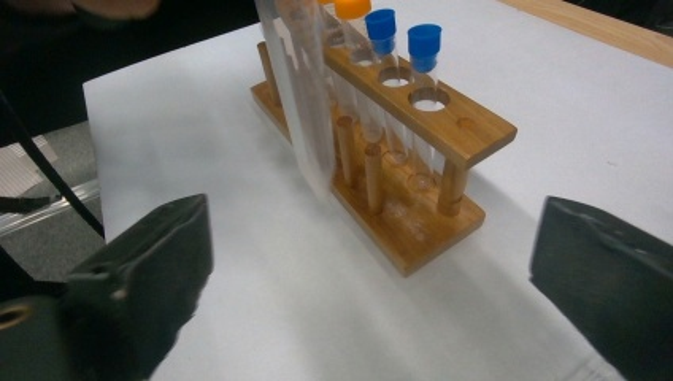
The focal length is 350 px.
Q: i need the depth for the wooden rack near [419, 230]
Roughly is fine.
A: 22 centimeters.
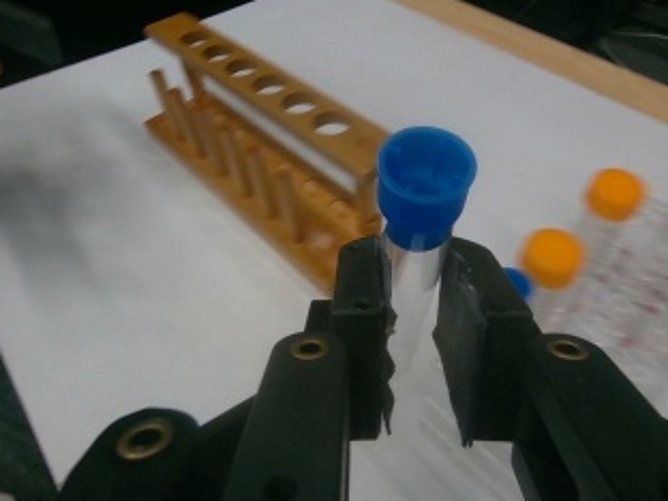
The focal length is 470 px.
Q: i need the depth for the blue-capped tube near [424, 210]
Roughly is fine.
A: 7 centimeters.
